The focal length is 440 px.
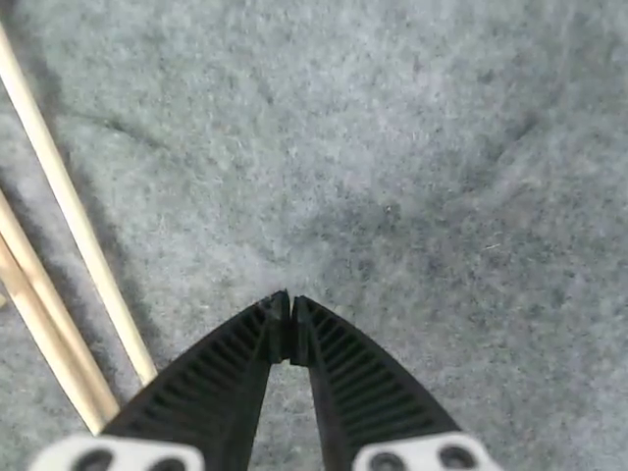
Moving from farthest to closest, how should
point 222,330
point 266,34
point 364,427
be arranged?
point 266,34, point 222,330, point 364,427

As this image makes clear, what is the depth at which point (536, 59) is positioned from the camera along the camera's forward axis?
0.468ft

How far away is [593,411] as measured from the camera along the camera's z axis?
0.525ft

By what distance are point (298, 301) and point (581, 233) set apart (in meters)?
0.10

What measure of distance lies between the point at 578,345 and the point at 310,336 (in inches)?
4.06

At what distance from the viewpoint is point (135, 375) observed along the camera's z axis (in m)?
0.15

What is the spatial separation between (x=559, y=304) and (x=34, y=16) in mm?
194

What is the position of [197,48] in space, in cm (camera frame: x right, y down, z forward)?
(-3.9, -5.9, 13.8)

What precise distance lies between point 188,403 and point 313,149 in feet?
0.29

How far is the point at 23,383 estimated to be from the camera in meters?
0.15

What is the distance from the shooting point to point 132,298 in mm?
149

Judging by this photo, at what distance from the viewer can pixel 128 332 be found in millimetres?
144

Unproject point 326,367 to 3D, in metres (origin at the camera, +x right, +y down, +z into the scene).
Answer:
(0.001, 0.030, 0.101)

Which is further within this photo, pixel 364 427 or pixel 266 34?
pixel 266 34

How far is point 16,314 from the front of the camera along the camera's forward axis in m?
0.15

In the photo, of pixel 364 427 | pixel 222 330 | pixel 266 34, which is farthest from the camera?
pixel 266 34

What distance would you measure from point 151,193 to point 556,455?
17.0 centimetres

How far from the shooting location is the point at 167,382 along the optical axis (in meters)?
0.09

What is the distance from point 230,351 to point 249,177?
0.06 meters

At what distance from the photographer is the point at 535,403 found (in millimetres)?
159

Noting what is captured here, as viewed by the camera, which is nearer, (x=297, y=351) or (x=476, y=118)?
(x=297, y=351)

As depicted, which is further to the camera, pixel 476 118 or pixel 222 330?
pixel 476 118

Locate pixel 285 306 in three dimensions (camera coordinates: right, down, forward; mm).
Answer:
(-11, 20, 126)
